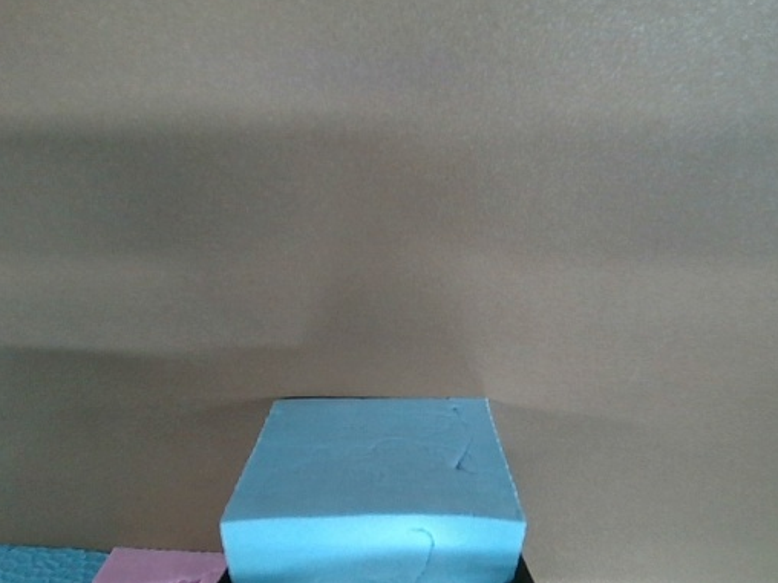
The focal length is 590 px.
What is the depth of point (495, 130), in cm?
14.1
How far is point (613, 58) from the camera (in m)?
0.135
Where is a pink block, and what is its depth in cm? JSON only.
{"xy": [135, 579], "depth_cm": 18.2}
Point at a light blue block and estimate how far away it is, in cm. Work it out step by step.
Position in the image: (374, 522)
Endpoints: (225, 550), (519, 550)
Apparent size = 519 - 225 = 294 px
Real size ~ 5.9 cm
Depth = focal length * real size / apparent size = 590 * 5.9 / 294 = 11.8 cm
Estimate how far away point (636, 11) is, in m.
0.131
